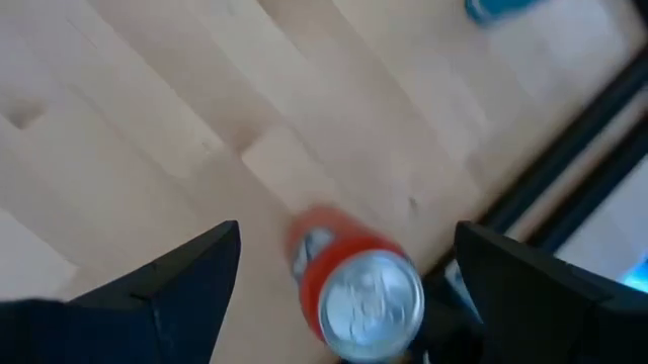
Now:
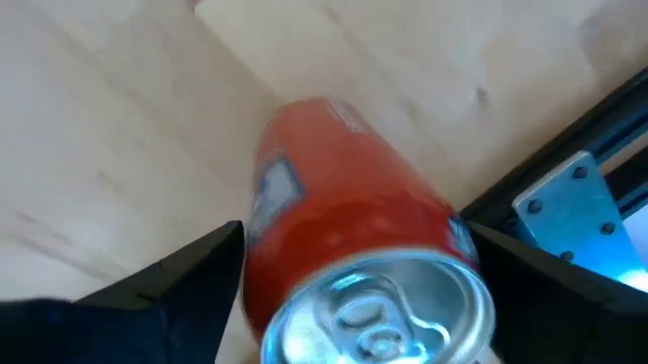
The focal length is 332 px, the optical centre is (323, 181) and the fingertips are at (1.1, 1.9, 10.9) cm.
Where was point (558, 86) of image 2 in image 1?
[459, 197]
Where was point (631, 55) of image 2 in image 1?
[500, 176]
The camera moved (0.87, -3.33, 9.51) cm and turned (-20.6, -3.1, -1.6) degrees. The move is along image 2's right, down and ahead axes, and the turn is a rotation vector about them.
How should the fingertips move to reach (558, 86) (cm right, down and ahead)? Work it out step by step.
Match in image 1: (459, 197)
Lens distortion: small
With the camera's turn undone = (459, 197) rotated by (20.6, 3.1, 1.6) degrees = (489, 77)
Parallax in x = 489 - 558 = -69 px
Pixels from centre = 489 - 323 = 166 px
Depth = (focal length · move right - pixels from centre · move ahead) / parallax = (332 · 0.87 - 166 · 9.51) / (-69) = (288.84 - 1578.66) / (-69) = -1289.82 / (-69) = 18.7 cm
Right of the camera ≈ 13.4 cm
Down from the camera ≈ -5.4 cm
From the fingertips = (right, down, depth) - fingertips = (13.4, -5.4, 18.7) - (1.1, 1.9, 10.9) = (12.3, -7.3, 7.8) cm
Would closing now pinch that exact spot? no
